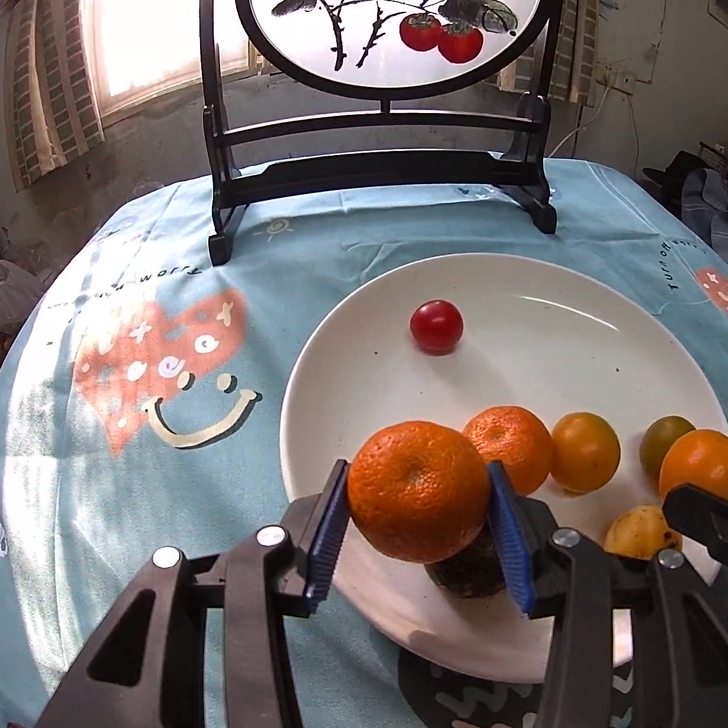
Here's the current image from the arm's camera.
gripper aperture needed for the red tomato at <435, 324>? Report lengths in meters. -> 0.030 meters
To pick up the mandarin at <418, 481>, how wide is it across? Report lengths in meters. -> 0.042 meters
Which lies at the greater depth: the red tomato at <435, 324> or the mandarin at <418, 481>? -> The red tomato
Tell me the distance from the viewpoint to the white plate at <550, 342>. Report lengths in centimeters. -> 23.7 centimeters
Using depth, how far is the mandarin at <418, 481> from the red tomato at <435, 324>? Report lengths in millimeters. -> 126 millimeters
